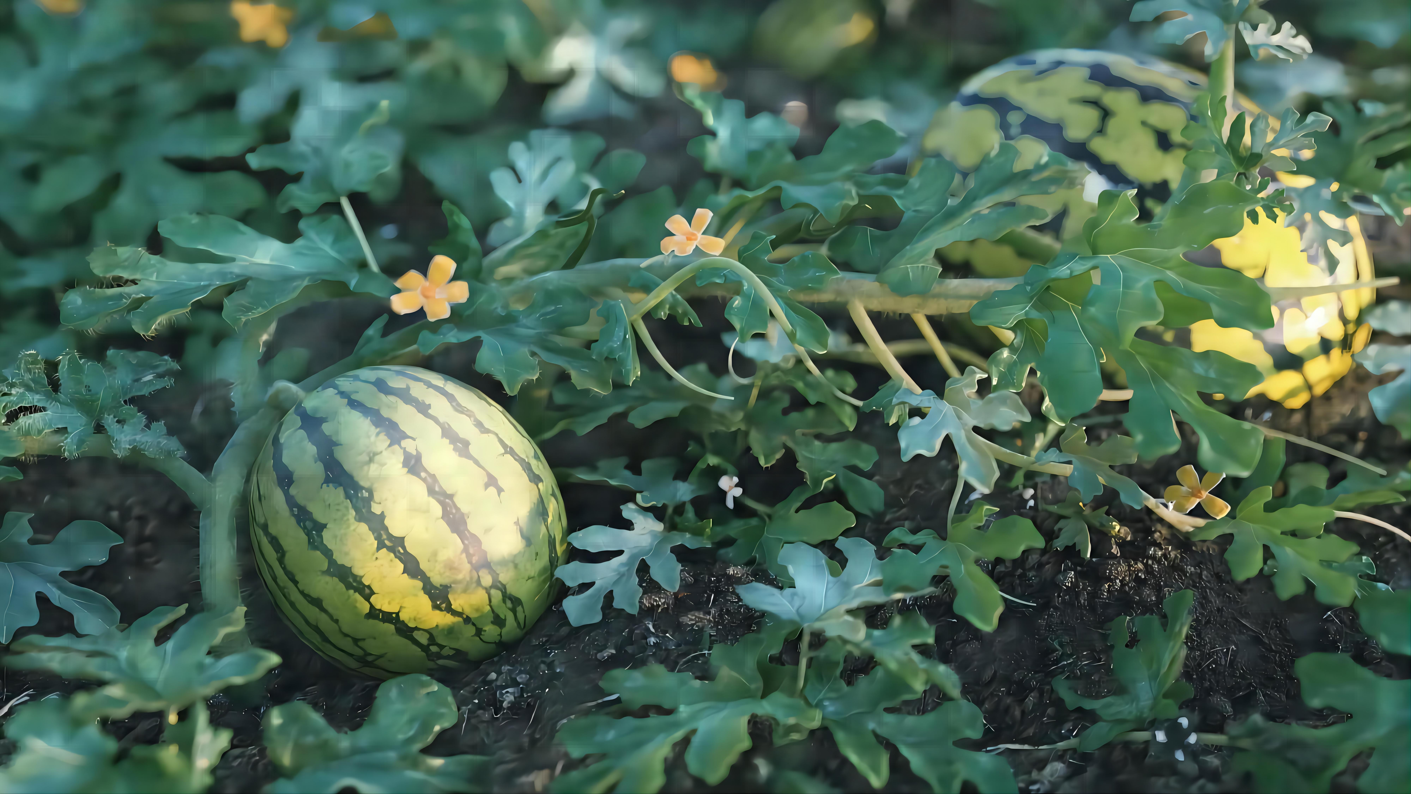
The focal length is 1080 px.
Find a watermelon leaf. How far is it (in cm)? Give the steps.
Position in the image: (229, 269)
Endpoints: (65, 294), (362, 252)
Apparent size = √((362 - 65)² + (294 - 252)²) = 300 px
Real size ≈ 17.9 cm
Depth = focal length · real size / apparent size = 1080 · 17.9 / 300 = 64.4 cm
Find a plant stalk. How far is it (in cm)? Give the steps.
Position in the image: (226, 520)
Endpoints: (220, 644), (260, 410)
Apparent size = √((260 - 220)² + (644 - 410)²) = 237 px
Real size ≈ 13.3 cm
Depth = focal length · real size / apparent size = 1080 · 13.3 / 237 = 60.6 cm
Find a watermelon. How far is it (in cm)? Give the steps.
Position in the image: (1150, 160)
Endpoints: (985, 71), (1362, 346)
Apparent size = √((1362 - 985)² + (346 - 71)²) = 467 px
Real size ≈ 32.0 cm
Depth = focal length · real size / apparent size = 1080 · 32.0 / 467 = 74.0 cm
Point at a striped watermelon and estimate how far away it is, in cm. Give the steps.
Position in the image: (405, 522)
Endpoints: (275, 431), (538, 615)
Apparent size = √((538 - 275)² + (615 - 431)²) = 321 px
Real size ≈ 17.0 cm
Depth = focal length · real size / apparent size = 1080 · 17.0 / 321 = 57.2 cm
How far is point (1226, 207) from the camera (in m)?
0.513
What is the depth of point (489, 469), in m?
0.585
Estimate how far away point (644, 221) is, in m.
0.761
